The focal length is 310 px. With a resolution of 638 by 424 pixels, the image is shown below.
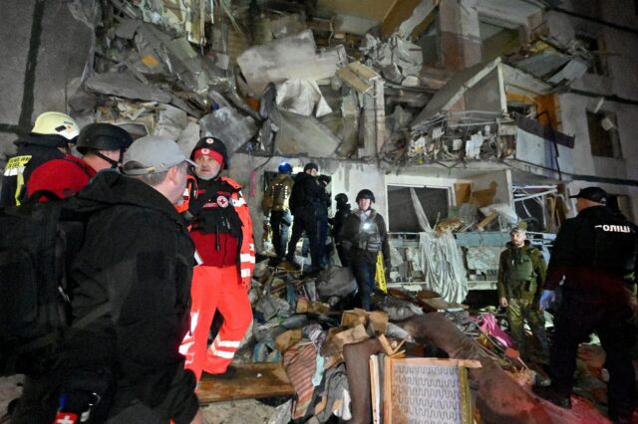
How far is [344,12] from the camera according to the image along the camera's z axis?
14.4 meters

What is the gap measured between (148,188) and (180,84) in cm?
707

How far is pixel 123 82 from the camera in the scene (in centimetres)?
617

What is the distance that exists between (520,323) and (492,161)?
580 cm

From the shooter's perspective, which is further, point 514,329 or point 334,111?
point 334,111

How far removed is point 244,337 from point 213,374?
4.36 feet

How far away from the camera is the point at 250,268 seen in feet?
10.4

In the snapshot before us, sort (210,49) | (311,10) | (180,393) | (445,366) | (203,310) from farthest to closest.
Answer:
(311,10), (210,49), (445,366), (203,310), (180,393)

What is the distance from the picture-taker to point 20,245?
1.11 m

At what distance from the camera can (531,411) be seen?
3246 millimetres

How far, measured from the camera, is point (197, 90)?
25.0 ft

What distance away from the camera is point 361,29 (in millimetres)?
15672

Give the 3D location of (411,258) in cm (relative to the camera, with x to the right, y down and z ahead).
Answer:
(264, 132, 884)

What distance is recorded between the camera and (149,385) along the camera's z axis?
1111 mm

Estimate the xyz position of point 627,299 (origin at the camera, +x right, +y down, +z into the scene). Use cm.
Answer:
(327, 93, 328)

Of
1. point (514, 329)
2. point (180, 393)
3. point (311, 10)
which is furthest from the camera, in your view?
point (311, 10)

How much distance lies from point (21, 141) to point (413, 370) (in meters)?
4.32

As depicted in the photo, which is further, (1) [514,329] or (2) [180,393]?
(1) [514,329]

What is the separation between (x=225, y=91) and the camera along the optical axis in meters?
8.28

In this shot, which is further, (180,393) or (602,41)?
(602,41)

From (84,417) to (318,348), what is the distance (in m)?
3.26

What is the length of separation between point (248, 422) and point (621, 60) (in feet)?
70.8

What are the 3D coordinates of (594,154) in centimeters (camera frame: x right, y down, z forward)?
(1226, -255, 1376)
